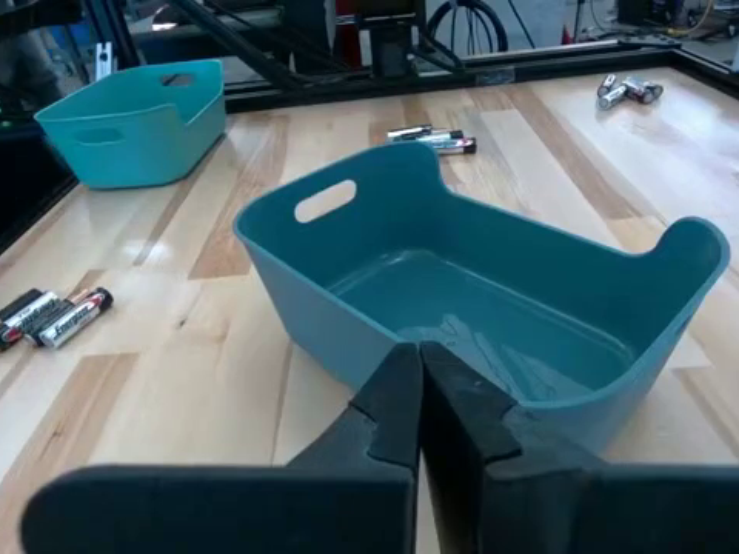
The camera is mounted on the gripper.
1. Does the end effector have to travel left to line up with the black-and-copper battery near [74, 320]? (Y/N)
Y
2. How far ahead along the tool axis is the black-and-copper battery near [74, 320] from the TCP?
Ignoring sideways offset, the black-and-copper battery near [74, 320] is ahead of the fingertips along the approach axis by 7.8 inches.
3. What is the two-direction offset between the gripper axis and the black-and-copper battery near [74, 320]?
The in-plane displacement from the gripper axis to the black-and-copper battery near [74, 320] amounts to 7.9 inches to the left and 3.2 inches down.
